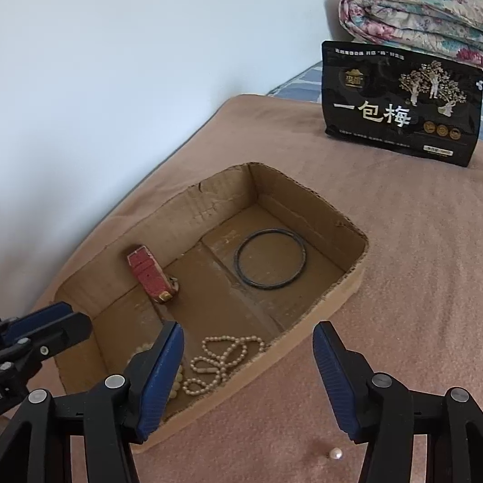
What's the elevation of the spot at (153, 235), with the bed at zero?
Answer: roughly 4.2 centimeters
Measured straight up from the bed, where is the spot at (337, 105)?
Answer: roughly 5.8 centimeters
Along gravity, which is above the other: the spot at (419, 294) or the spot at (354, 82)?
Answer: the spot at (354, 82)
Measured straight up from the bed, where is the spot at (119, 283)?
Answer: roughly 2.1 centimeters
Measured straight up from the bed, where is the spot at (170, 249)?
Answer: roughly 1.7 centimeters
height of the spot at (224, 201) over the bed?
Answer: roughly 2.9 centimeters
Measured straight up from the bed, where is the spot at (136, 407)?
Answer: roughly 15.2 centimeters
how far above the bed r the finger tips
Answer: roughly 10.0 centimeters
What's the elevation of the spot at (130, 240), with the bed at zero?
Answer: roughly 5.1 centimeters
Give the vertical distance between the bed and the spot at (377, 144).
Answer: roughly 0.0 centimeters
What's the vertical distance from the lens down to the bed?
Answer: roughly 22.2 centimeters
